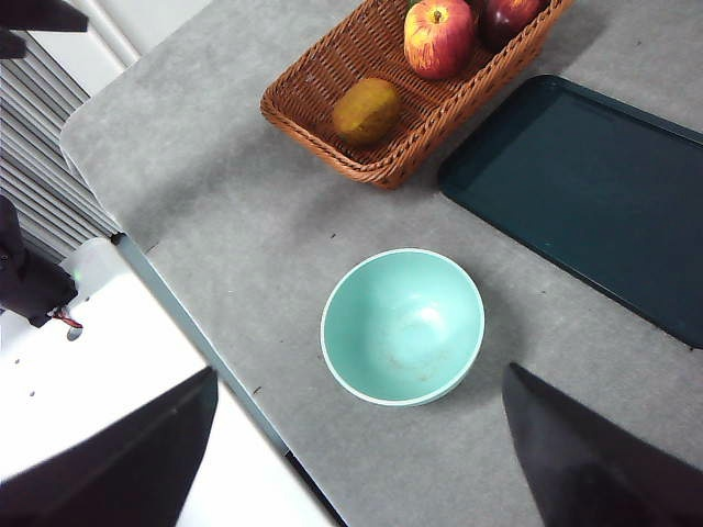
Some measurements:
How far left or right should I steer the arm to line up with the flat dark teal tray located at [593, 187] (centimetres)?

right by 19.5 centimetres

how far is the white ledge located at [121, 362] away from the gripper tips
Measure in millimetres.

approximately 428 millimetres

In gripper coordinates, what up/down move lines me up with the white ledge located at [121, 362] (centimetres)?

down by 19.1 centimetres

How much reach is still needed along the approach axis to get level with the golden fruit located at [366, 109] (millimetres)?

approximately 386 millimetres

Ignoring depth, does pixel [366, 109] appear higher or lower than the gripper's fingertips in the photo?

higher

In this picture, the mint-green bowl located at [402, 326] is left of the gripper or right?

right

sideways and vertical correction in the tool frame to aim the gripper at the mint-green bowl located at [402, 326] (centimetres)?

right by 3.5 centimetres / down by 12.6 centimetres

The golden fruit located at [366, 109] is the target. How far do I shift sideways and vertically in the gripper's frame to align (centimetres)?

right by 0.6 centimetres / up by 3.7 centimetres

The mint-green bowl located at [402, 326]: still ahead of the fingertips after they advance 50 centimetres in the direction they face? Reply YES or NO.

NO

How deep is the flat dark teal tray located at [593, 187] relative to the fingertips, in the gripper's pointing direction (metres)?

approximately 0.307 metres

